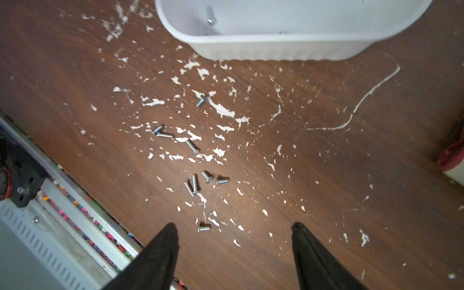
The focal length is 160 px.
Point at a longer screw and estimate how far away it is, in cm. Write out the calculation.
Position in the image: (191, 144)
Opposite edges: (186, 139), (198, 153)
Size in the image = √((198 − 186)² + (153 − 139)²) = 18 px
Actual size ≈ 2.4 cm
Depth = focal length × actual size / size in the image = 160 × 2.4 / 18 = 21.3 cm
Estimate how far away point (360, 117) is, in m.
0.194
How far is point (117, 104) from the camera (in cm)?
24.9
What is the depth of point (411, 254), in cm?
18.6
